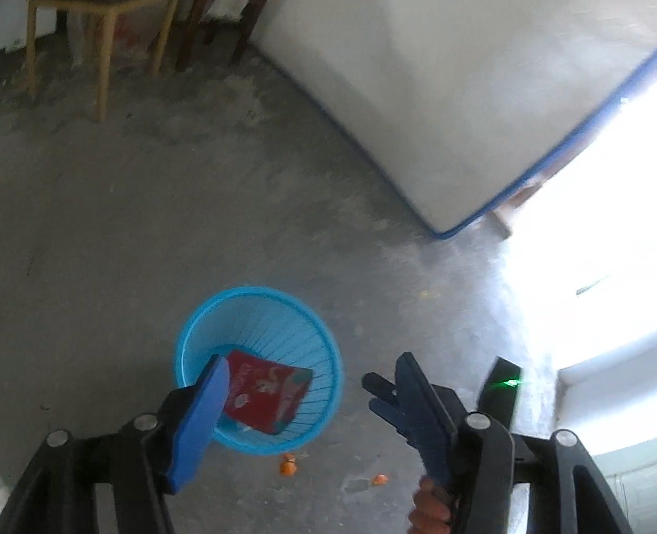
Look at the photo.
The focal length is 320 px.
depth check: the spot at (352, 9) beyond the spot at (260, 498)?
Yes
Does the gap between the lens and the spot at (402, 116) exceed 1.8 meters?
No
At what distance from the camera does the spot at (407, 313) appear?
Approx. 0.941 meters
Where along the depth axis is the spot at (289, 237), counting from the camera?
Approx. 0.863 meters
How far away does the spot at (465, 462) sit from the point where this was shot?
Approx. 0.068 meters
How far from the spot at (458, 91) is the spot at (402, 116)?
Approx. 0.240 meters
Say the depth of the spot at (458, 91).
Approx. 0.933 meters
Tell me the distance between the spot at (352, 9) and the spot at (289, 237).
Approx. 0.982 meters
